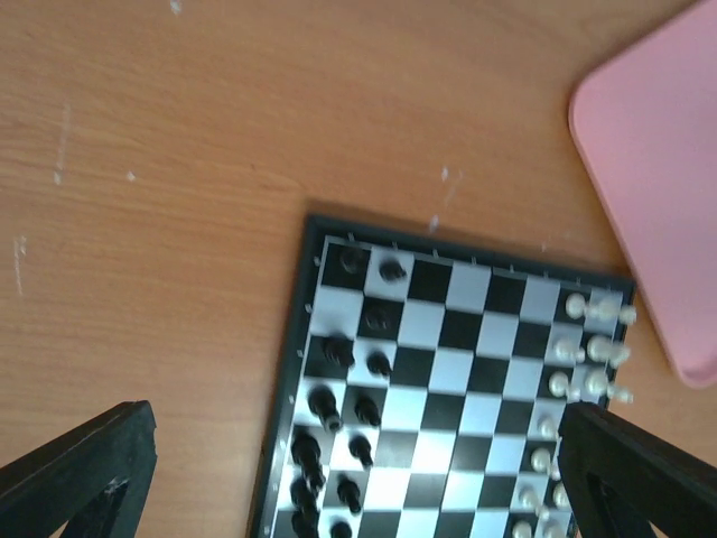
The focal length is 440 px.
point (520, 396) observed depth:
34.6 cm
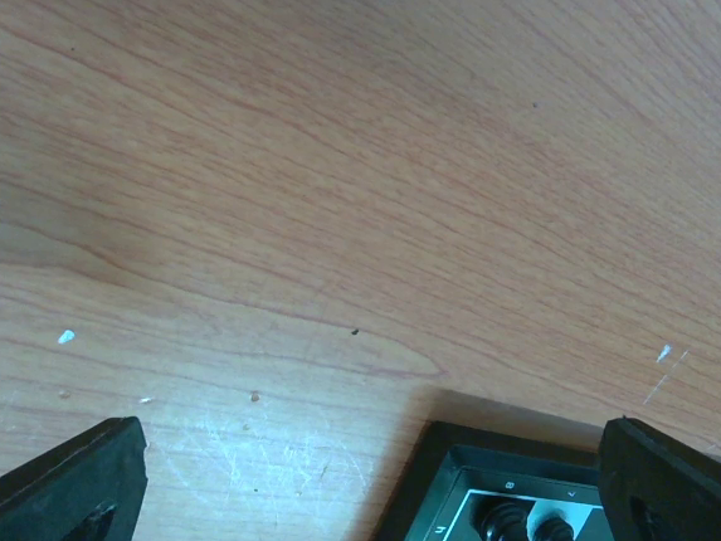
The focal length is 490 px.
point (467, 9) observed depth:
12.8 cm
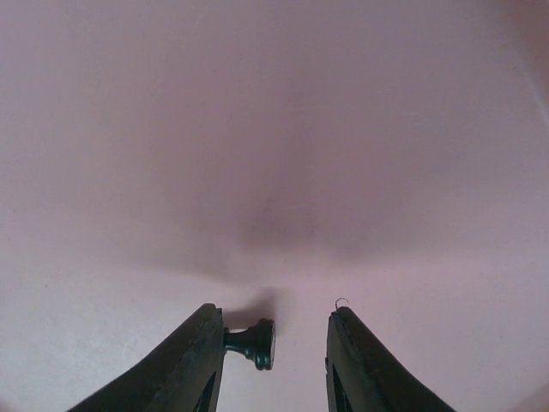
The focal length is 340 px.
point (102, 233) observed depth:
10.2 cm
